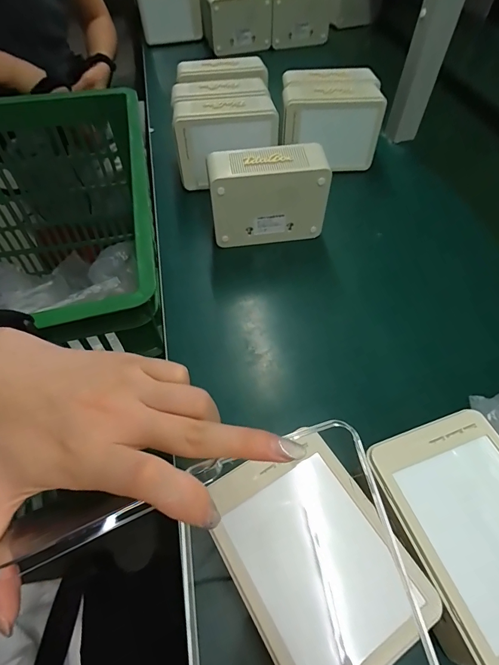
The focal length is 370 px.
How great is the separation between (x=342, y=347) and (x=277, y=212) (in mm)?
285

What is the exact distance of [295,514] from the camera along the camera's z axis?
0.852 ft

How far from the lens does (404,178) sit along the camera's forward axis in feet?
1.854

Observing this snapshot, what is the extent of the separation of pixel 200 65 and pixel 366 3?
24.07 inches

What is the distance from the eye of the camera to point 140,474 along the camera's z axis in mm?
154

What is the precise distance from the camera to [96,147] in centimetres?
72.8

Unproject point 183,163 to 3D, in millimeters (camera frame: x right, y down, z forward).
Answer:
(-92, -235, 513)

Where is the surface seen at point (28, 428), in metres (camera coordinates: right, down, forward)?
(-0.108, 0.047, 0.182)

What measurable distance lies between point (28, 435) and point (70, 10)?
37.03 inches

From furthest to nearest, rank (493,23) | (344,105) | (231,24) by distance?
(493,23), (231,24), (344,105)

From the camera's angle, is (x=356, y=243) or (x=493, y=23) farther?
(x=493, y=23)

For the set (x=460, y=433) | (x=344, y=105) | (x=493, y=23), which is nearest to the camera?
(x=460, y=433)

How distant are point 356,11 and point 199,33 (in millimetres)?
383

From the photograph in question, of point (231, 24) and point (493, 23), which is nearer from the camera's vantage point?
point (231, 24)

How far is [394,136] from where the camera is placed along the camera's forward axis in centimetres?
60.1

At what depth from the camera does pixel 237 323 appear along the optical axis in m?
0.556

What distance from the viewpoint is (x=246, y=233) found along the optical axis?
0.465 m

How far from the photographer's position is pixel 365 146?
20.99 inches

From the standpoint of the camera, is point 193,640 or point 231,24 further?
point 231,24

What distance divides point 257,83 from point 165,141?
160 millimetres

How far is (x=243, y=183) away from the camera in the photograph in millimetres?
405

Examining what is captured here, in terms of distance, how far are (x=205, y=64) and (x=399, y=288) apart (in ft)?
1.484

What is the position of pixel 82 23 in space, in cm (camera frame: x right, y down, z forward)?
(-36.0, -66.4, 79.4)
